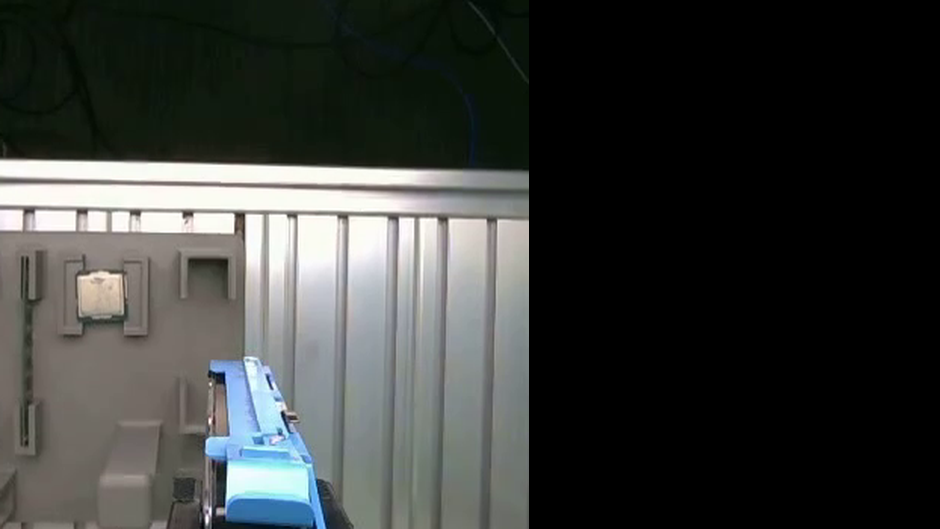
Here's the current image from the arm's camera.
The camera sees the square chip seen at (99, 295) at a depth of 17.1 inches.
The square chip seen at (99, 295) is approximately 1.3 inches in width.
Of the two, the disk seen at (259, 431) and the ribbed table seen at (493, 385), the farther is the ribbed table.
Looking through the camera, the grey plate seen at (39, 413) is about 17.2 inches away.
